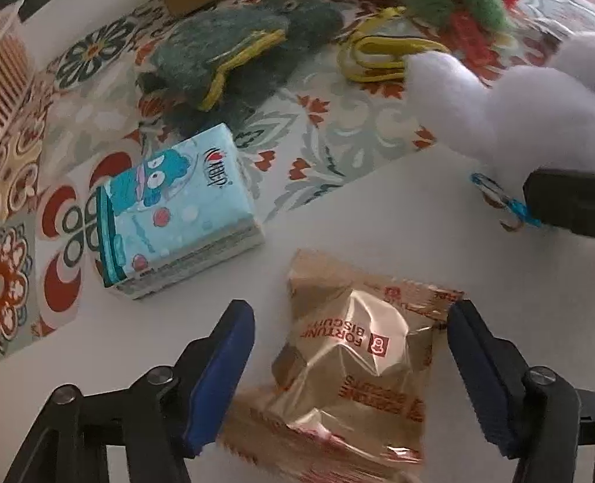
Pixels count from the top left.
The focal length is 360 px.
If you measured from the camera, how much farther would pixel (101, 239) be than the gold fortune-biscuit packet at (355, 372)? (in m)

approximately 0.046 m

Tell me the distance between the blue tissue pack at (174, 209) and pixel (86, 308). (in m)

approximately 0.081 m

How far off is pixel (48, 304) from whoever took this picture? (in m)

approximately 0.165 m

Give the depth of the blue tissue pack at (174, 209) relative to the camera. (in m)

approximately 0.135 m

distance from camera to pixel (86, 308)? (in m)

approximately 0.159 m

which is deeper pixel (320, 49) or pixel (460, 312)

pixel (320, 49)

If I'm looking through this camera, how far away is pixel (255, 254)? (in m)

approximately 0.152 m

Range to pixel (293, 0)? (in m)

approximately 0.187 m

